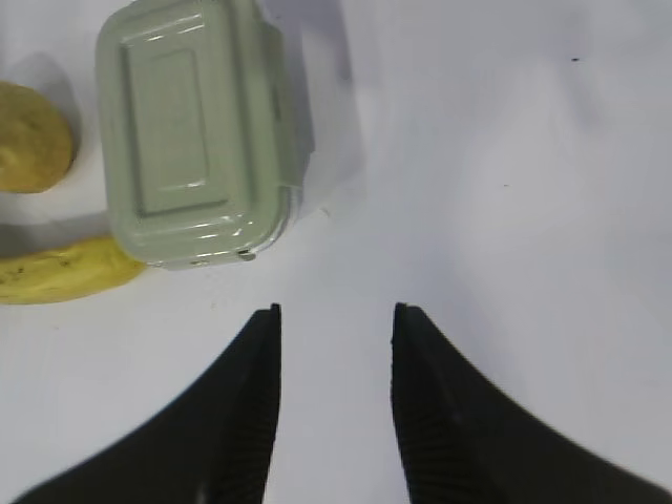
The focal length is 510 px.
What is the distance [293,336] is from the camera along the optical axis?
301 millimetres

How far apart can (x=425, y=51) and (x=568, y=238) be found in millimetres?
125

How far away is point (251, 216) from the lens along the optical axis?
0.248 m

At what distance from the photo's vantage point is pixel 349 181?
295mm

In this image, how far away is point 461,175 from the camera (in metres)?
0.275

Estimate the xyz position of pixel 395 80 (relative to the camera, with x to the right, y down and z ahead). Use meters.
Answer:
(0.032, -0.086, 0.289)

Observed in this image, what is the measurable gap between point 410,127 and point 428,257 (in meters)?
0.073

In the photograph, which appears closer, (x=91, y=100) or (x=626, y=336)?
(x=626, y=336)

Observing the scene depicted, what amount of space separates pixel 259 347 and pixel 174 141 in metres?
0.192

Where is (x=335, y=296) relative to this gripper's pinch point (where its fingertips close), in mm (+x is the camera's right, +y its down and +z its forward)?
(-1, 11, 173)

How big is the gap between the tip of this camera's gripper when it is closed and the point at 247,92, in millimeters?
167

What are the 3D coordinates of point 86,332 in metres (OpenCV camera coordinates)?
(-0.169, 0.067, 0.348)

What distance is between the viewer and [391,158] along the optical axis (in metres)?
0.288

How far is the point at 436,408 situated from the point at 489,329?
200 millimetres

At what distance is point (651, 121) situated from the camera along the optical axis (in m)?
0.249

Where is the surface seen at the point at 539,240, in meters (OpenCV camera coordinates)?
(0.101, 0.004, 0.262)

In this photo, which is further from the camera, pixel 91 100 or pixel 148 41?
pixel 91 100

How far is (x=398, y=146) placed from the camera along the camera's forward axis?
28.7 centimetres

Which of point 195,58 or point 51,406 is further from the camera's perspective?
point 51,406

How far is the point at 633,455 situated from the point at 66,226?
360 mm

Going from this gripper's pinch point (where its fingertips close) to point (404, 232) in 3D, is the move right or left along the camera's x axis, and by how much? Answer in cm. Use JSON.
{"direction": "right", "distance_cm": 3.8}

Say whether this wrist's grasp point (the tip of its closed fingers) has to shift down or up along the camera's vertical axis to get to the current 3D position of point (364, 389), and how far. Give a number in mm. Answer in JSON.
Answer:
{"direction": "down", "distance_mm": 61}

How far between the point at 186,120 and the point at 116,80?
0.048m

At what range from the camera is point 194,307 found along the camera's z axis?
323mm

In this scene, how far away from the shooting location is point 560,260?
25.8 centimetres
